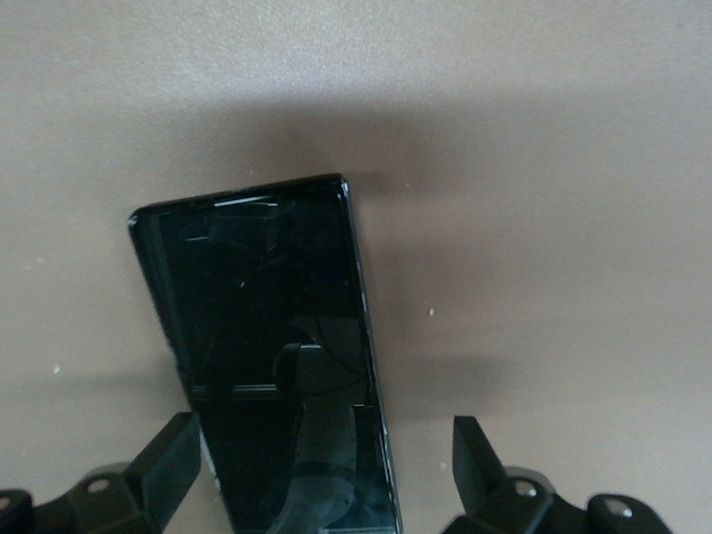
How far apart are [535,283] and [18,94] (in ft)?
0.586

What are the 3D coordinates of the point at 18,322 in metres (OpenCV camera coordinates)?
(-0.123, 0.019, 0.153)

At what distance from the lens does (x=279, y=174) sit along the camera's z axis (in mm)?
140

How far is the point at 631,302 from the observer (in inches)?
6.37

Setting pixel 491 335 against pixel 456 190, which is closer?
pixel 456 190

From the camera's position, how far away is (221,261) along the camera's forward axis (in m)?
0.139

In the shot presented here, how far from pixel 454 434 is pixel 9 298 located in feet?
0.530

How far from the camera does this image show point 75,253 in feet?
0.478

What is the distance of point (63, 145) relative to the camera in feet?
0.437

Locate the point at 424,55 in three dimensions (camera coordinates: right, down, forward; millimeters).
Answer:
(20, -64, 129)

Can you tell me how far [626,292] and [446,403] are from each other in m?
0.081

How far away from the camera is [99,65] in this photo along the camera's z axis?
126mm

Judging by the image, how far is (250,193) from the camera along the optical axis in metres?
0.134

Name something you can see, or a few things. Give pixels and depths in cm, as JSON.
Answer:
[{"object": "phone", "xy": [261, 334], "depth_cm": 14.8}]

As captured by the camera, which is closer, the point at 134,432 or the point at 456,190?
the point at 456,190

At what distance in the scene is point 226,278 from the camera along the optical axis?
141 millimetres

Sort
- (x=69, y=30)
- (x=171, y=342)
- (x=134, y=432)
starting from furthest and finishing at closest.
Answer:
(x=134, y=432) > (x=171, y=342) > (x=69, y=30)

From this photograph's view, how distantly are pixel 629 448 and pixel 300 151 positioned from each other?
18.7 centimetres
